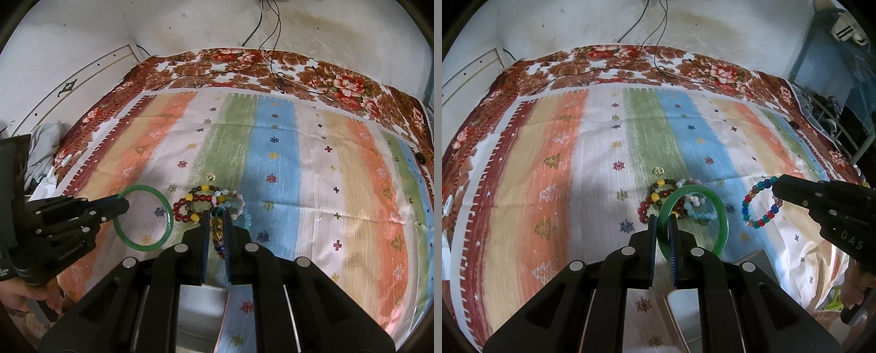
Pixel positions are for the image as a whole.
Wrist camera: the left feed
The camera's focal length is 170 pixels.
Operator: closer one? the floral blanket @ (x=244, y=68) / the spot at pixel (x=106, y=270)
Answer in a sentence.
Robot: Comparing the floral blanket @ (x=244, y=68) with the spot at pixel (x=106, y=270), the nearer to the camera is the spot at pixel (x=106, y=270).
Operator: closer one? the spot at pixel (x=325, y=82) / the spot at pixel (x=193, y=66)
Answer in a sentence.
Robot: Comparing the spot at pixel (x=325, y=82) with the spot at pixel (x=193, y=66), the nearer to the camera is the spot at pixel (x=325, y=82).
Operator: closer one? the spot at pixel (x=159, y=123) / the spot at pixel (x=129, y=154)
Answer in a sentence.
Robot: Comparing the spot at pixel (x=159, y=123) with the spot at pixel (x=129, y=154), the nearer to the camera is the spot at pixel (x=129, y=154).
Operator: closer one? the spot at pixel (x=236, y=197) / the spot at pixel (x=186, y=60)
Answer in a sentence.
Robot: Comparing the spot at pixel (x=236, y=197) with the spot at pixel (x=186, y=60), the nearer to the camera is the spot at pixel (x=236, y=197).
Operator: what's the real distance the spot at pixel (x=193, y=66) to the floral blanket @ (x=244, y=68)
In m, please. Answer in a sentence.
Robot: In the real scene, the spot at pixel (x=193, y=66) and the floral blanket @ (x=244, y=68) are separated by 0.260 m, point to point.
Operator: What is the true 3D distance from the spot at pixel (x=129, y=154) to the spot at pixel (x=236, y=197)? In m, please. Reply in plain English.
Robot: Straight-line distance, the spot at pixel (x=129, y=154) to the spot at pixel (x=236, y=197): 0.305 m.
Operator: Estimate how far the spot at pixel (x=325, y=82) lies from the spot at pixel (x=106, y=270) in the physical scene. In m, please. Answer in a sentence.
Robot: The actual distance between the spot at pixel (x=106, y=270) and the spot at pixel (x=325, y=82) is close to 0.971 m.
